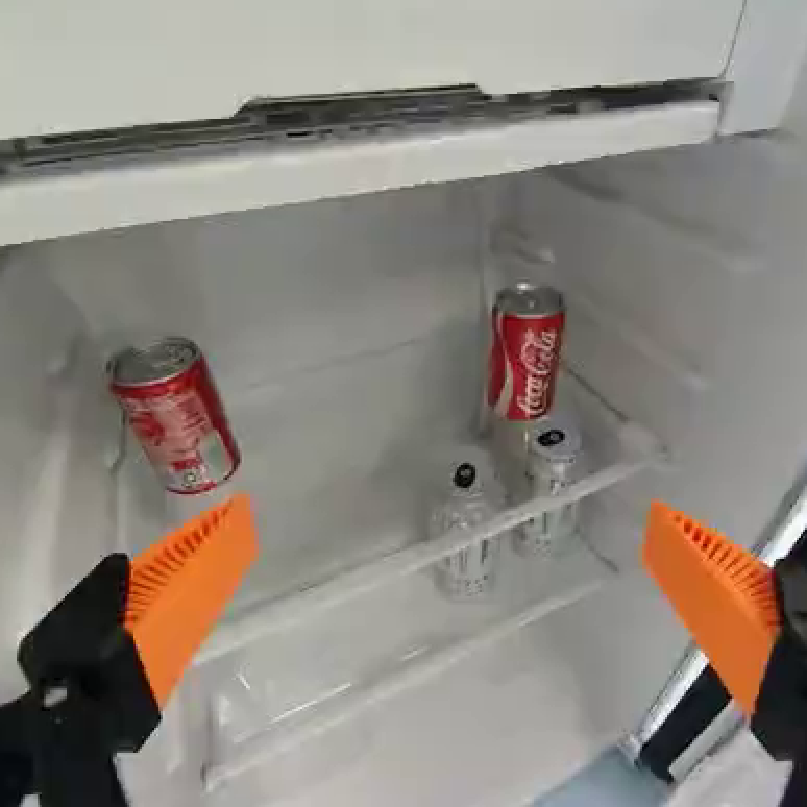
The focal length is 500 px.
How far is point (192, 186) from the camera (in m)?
0.149
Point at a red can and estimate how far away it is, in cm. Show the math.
Pixel: (178, 422)
Edges: (146, 347), (205, 494)
Apparent size = sqrt((205 - 146)^2 + (494 - 347)^2) = 158 px
Physical size: about 11.0 cm
Depth = focal length * physical size / apparent size = 500 * 11.0 / 158 = 34.8 cm
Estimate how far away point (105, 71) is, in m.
0.122
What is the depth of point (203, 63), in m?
0.131
